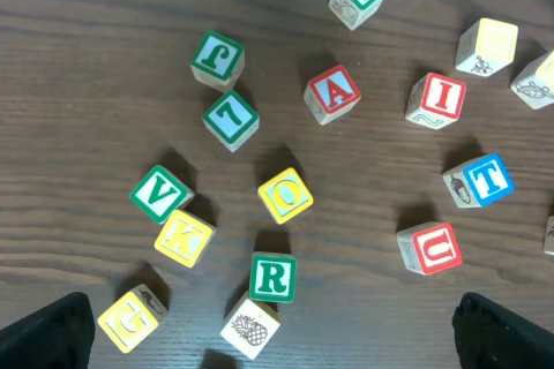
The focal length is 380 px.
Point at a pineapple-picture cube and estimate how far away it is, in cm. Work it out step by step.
Pixel: (251, 325)
Edge pixels: (234, 345), (266, 304)
Span in pixels = sqrt((266 - 234)^2 + (345 - 304)^2) = 52 px
True span ≈ 3.4 cm
Depth = focal length * true span / span in pixels = 380 * 3.4 / 52 = 24.8 cm
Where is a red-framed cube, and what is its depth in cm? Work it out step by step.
Pixel: (332, 95)
Edge pixels: (309, 107), (354, 82)
Span in pixels = sqrt((354 - 309)^2 + (107 - 82)^2) = 51 px
True span ≈ 3.6 cm
Depth = focal length * true span / span in pixels = 380 * 3.6 / 51 = 26.8 cm
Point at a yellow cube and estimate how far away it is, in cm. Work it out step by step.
Pixel: (284, 194)
Edge pixels: (273, 177), (297, 214)
Span in pixels = sqrt((297 - 273)^2 + (214 - 177)^2) = 44 px
True span ≈ 3.0 cm
Depth = focal length * true span / span in pixels = 380 * 3.0 / 44 = 25.9 cm
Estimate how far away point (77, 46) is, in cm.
29.2
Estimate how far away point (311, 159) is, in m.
0.293
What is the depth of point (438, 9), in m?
0.310
